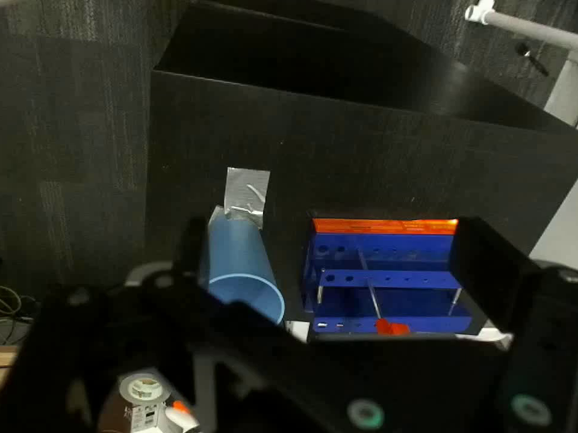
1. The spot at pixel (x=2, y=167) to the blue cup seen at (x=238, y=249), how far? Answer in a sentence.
The spot at pixel (x=2, y=167) and the blue cup seen at (x=238, y=249) sit about 146.8 centimeters from each other.
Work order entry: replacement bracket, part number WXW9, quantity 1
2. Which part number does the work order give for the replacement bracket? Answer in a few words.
Part number WXW9
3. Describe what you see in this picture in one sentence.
A light blue cup with silver tape above it and a dark blue rack with an orange top edge are mounted on a black surface, with dark gripper parts in the foreground.
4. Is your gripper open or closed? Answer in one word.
Open
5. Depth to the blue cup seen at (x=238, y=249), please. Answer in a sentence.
The camera is separated from the blue cup seen at (x=238, y=249) by 45.9 centimeters.
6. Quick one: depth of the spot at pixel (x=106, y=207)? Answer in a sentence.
The camera is separated from the spot at pixel (x=106, y=207) by 165.8 centimeters.
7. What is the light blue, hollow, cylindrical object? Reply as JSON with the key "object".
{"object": "cup"}
